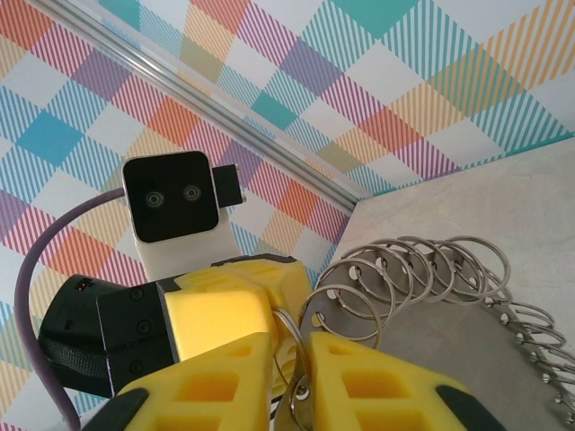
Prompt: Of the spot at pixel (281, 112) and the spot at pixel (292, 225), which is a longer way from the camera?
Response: spot at pixel (292, 225)

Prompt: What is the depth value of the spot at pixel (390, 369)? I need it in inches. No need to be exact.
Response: 3

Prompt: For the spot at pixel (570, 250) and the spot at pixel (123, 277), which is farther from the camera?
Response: spot at pixel (123, 277)

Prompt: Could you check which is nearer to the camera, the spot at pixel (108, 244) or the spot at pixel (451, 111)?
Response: spot at pixel (451, 111)

